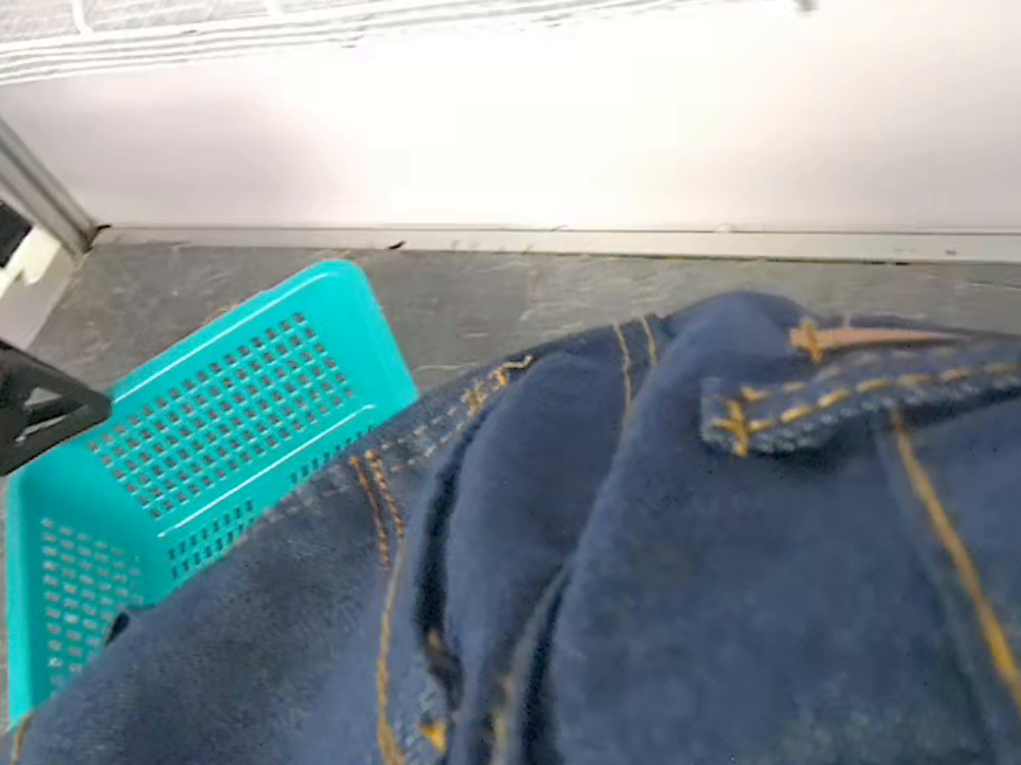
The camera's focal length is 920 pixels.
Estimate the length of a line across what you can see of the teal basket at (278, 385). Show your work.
Real span ≈ 26.1 cm
Edges: (8, 602), (375, 303)
Apparent span = √((375 − 8)² + (602 − 303)²) = 473 px
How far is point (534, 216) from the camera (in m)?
0.70
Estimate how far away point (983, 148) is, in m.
0.54
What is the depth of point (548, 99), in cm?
61.8
